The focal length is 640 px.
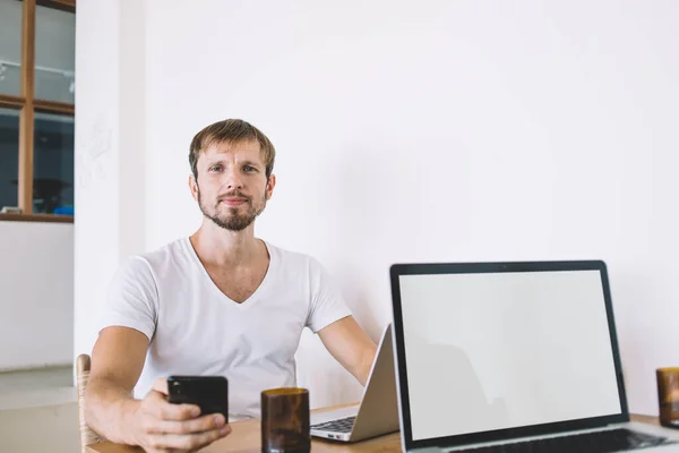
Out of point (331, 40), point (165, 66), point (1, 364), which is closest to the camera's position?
point (331, 40)

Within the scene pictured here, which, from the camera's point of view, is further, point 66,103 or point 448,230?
point 66,103

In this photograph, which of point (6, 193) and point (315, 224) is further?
point (6, 193)

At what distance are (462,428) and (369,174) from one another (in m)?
0.88

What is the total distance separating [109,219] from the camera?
276 centimetres

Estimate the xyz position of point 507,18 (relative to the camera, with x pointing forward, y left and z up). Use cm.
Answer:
(137, -36, 44)

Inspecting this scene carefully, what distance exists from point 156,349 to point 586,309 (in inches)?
35.8

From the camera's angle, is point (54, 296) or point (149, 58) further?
point (54, 296)

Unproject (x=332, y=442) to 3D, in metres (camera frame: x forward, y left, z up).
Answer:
(1.06, 0.01, -0.35)

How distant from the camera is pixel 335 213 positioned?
5.94 feet

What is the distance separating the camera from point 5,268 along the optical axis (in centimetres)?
332

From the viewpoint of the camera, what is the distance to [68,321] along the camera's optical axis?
3.51 m

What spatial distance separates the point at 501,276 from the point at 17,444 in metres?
2.48

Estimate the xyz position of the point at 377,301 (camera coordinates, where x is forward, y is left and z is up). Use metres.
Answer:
(1.65, -0.10, -0.19)

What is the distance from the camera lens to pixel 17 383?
3129 millimetres

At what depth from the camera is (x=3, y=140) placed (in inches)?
138

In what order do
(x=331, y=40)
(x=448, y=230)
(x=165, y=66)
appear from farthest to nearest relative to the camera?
1. (x=165, y=66)
2. (x=331, y=40)
3. (x=448, y=230)

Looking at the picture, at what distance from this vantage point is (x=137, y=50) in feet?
9.11

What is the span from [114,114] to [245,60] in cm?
87

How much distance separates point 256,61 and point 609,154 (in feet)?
4.08

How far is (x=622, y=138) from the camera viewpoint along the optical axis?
1193 millimetres

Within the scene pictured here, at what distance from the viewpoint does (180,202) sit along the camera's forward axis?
244 centimetres

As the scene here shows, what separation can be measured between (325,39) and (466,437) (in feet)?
4.10
